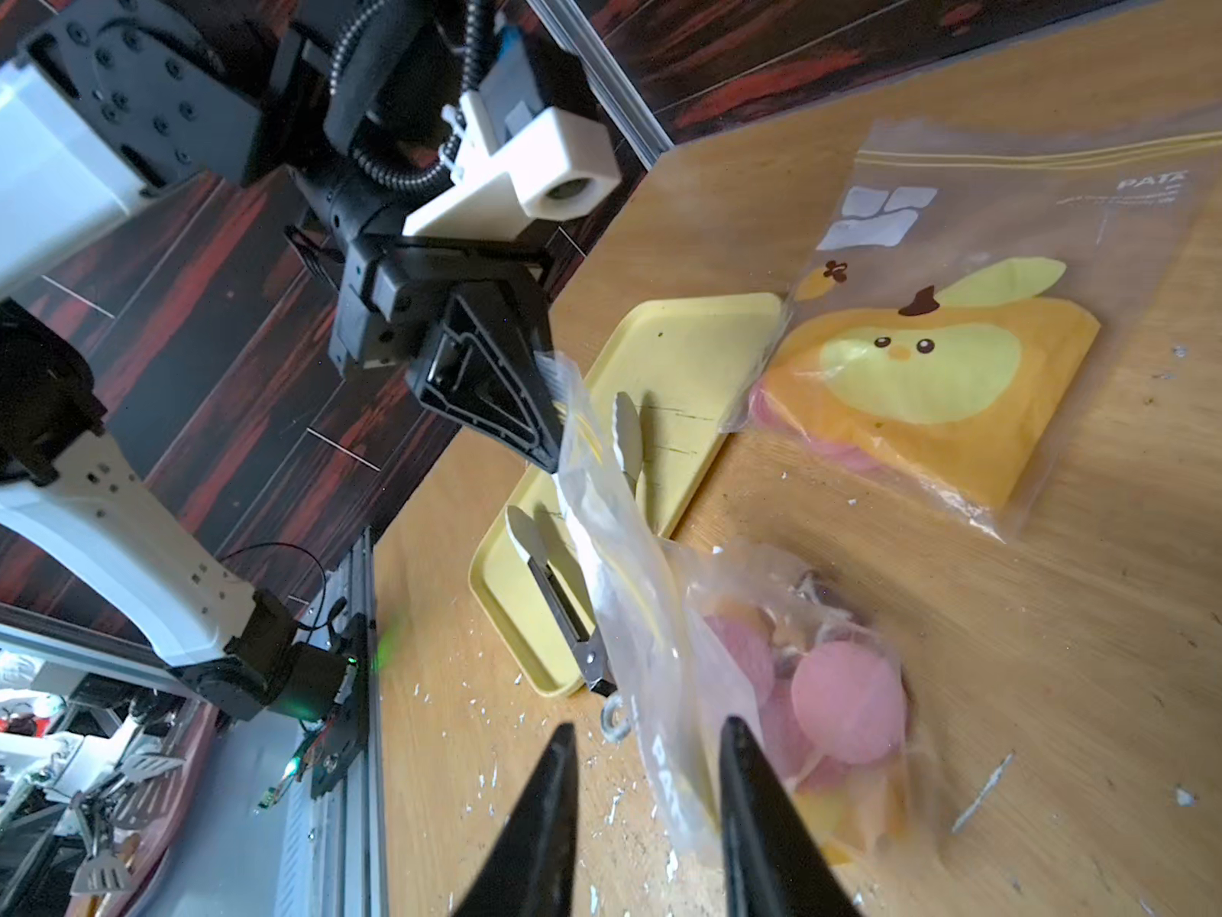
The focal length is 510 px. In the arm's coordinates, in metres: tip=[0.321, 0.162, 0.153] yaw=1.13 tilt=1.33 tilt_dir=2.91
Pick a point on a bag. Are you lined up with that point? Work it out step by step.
Bag: at (971, 297)
Where the gripper would land if lowered vertically: (674, 763)
Error right in the image ≈ 0.109 m
Error up in the image ≈ 0.192 m
Image right, in the arm's axes = (cos(yaw), sin(yaw)) = (cos(1.13), sin(1.13)) = (0.427, 0.904)
Image up, in the arm's axes = (-sin(yaw), cos(yaw)) = (-0.904, 0.427)
Move = error right × image right + error up × image up = 0.109 × (0.427, 0.904) + 0.192 × (-0.904, 0.427) = (-0.127, 0.181) m
Target = tip + move = (0.321, 0.162) + (-0.127, 0.181) = (0.194, 0.343) m
Length of the move = √((-0.127)² + 0.181²) = 0.221 m
Lined up (within 0.02 m)? 0.221 ≥ 0.02, so no
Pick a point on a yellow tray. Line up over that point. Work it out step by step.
Yellow tray: at (685, 348)
Where the gripper would land if lowered vertically: (674, 763)
Error right in the image ≈ -0.064 m (measured parallel to the ground, though from here the point appears right of the landing spot)
Error up in the image ≈ 0.340 m
Image right, in the arm's axes = (cos(yaw), sin(yaw)) = (cos(1.13), sin(1.13)) = (0.427, 0.904)
Image up, in the arm's axes = (-sin(yaw), cos(yaw)) = (-0.904, 0.427)
Move = error right × image right + error up × image up = -0.064 × (0.427, 0.904) + 0.340 × (-0.904, 0.427) = (-0.335, 0.087) m
Target = tip + move = (0.321, 0.162) + (-0.335, 0.087) = (-0.014, 0.249) m
Length of the move = √((-0.335)² + 0.087²) = 0.346 m
Lined up before moving (within 0.02 m)? 0.346 ≥ 0.02, so no
